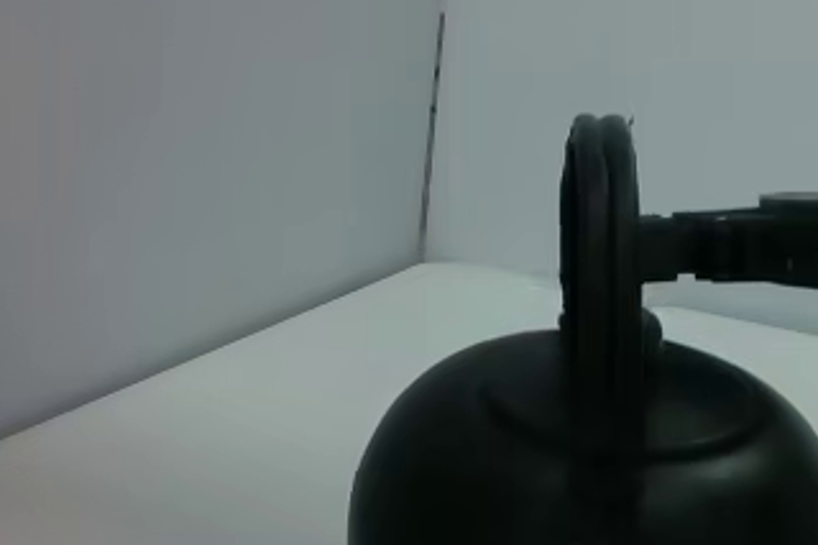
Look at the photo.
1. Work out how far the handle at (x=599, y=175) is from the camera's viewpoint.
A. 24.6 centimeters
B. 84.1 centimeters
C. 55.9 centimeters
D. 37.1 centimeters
D
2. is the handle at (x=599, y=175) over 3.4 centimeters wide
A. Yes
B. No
B
